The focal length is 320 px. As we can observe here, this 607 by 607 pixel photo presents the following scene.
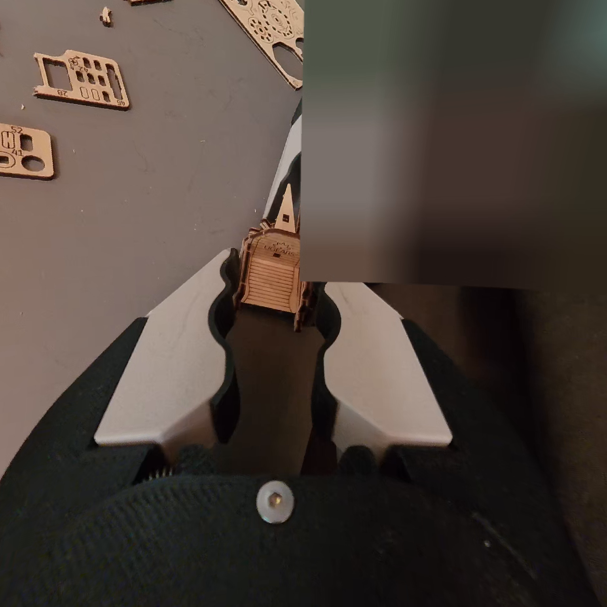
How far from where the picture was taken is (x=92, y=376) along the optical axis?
0.073m

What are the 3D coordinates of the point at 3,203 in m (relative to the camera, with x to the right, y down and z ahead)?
(-0.112, -0.037, 0.109)

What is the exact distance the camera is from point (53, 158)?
4.82 inches

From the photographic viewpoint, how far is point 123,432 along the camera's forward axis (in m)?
0.063

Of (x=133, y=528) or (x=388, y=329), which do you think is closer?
(x=133, y=528)

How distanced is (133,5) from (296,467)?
26.4 centimetres

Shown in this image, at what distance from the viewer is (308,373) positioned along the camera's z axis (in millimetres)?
171

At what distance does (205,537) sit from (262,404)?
4.11 inches

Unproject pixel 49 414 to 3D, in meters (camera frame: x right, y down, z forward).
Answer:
(-0.053, 0.023, 0.064)

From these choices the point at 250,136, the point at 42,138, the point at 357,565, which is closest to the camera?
the point at 357,565

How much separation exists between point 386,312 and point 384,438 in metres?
0.041

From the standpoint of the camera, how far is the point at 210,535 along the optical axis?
0.156ft

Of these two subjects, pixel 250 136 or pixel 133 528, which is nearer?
pixel 133 528

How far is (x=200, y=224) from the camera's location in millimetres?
156

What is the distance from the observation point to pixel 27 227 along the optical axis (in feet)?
0.366

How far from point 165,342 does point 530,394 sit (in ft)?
0.618

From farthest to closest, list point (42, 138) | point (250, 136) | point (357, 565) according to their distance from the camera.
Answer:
1. point (250, 136)
2. point (42, 138)
3. point (357, 565)

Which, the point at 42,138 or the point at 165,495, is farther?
the point at 42,138

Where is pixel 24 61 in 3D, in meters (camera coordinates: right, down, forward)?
(-0.123, -0.106, 0.124)

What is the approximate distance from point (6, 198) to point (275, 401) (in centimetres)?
13.8

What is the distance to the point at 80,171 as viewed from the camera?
0.418 feet

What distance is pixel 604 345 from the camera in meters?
0.170

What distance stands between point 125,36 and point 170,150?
7.1cm
